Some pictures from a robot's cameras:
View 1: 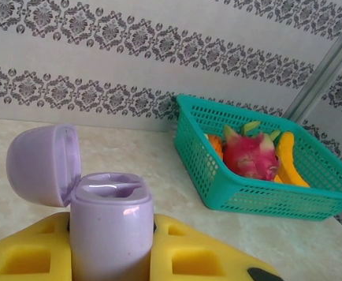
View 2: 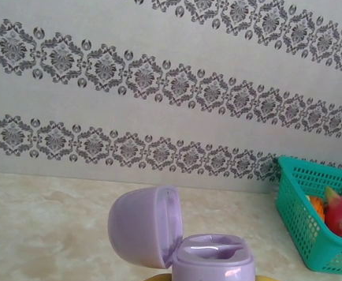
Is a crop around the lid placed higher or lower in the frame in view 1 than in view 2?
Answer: Higher.
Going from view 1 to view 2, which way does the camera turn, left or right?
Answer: Left.
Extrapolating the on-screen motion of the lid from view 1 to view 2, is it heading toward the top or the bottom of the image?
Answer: The bottom.
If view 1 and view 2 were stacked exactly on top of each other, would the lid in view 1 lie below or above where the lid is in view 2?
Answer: Above.
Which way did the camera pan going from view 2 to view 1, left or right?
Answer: Right.
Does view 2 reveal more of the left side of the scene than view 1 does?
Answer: Yes.
